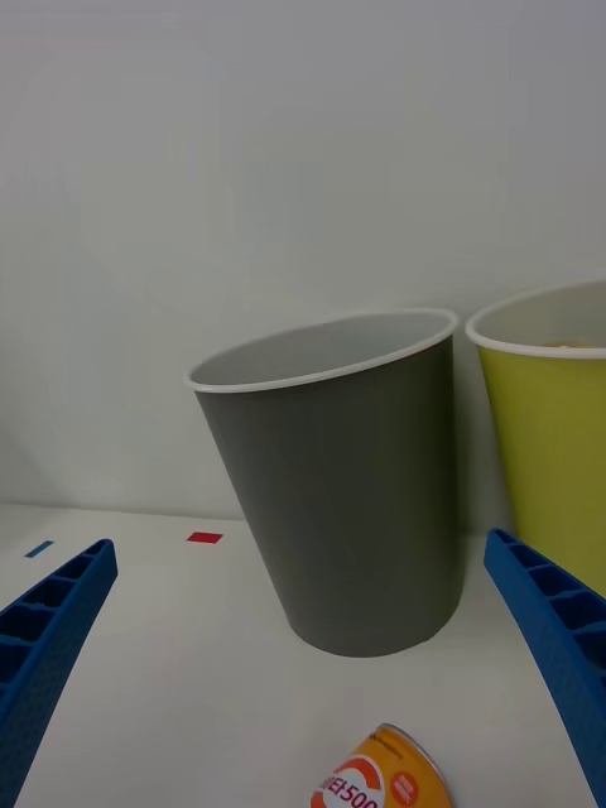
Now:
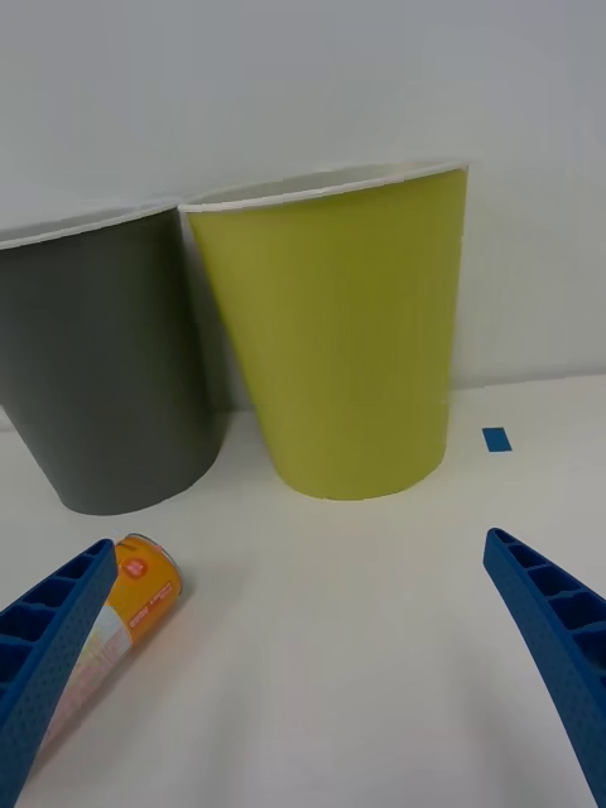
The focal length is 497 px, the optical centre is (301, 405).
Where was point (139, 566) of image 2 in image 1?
[409, 786]
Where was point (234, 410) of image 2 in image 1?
[473, 534]
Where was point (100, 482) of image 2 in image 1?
[338, 621]
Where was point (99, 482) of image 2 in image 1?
[337, 620]
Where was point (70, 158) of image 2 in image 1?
[330, 271]
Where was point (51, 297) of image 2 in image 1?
[322, 435]
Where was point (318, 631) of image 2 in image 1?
out of view
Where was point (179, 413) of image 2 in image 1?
[431, 554]
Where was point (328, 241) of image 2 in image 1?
out of view
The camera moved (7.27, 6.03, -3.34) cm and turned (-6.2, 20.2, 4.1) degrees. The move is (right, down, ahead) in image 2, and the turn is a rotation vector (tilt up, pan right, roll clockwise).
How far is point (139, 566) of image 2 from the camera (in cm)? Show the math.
In image 1: (409, 786)
Lens distortion: small
Corrected for the turn = (409, 786) rotated by (6.2, -20.2, -4.1) degrees = (253, 698)
Shift in y = 698 - 566 = 132 px
Pixels from centre = 698 - 405 = 293 px
Depth = (focal length * move down - pixels from centre * move ahead) / shift = (497 * 6.03 - 293 * (-3.34)) / 132 = (2996.91 - (-978.62)) / 132 = 3975.53 / 132 = 30.1 cm
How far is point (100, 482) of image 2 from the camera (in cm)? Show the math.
In image 1: (338, 621)
Lens distortion: small
Corrected for the turn = (338, 621) rotated by (6.2, -20.2, -4.1) degrees = (175, 568)
Shift in y = 568 - 482 = 86 px
Pixels from centre = 568 - 405 = 163 px
Depth = (focal length * move down - pixels from centre * move ahead) / shift = (497 * 6.03 - 163 * (-3.34)) / 86 = (2996.91 - (-544.42)) / 86 = 3541.33 / 86 = 41.2 cm
